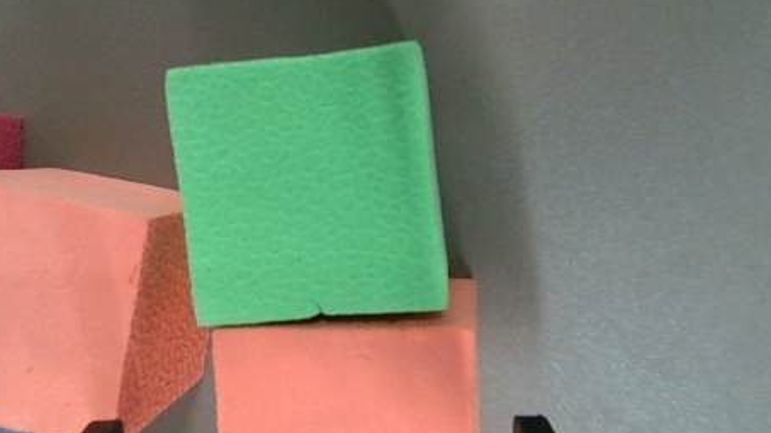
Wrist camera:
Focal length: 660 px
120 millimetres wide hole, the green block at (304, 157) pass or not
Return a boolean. True
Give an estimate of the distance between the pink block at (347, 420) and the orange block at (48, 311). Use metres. Approximately 0.073 metres.
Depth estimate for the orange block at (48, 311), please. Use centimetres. Approximately 15.1 centimetres.
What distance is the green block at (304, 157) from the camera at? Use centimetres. Approximately 14.1 centimetres.
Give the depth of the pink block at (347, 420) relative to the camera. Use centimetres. Approximately 14.6 centimetres.
